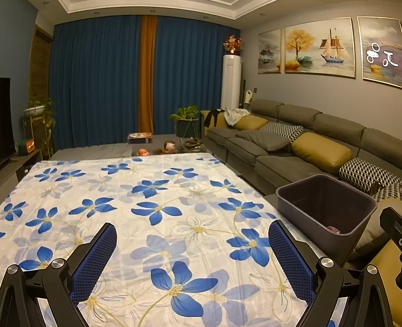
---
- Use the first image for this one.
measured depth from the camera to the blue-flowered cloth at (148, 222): 14.4 inches
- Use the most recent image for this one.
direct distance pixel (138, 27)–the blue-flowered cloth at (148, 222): 138.1 inches
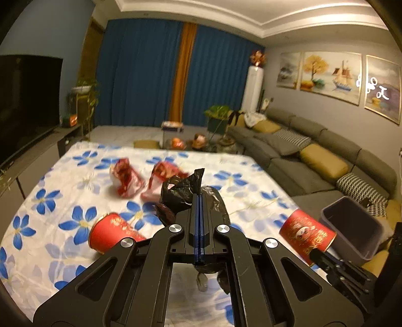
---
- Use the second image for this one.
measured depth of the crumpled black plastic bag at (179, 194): 5.0 inches
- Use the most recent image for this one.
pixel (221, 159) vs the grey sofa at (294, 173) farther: The grey sofa at (294, 173)
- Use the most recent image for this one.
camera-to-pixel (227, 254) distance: 2.6 inches
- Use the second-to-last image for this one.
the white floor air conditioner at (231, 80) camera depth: 126.4 inches
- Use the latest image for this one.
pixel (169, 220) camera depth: 5.0 inches
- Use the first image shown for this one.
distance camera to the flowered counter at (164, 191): 19.5 inches
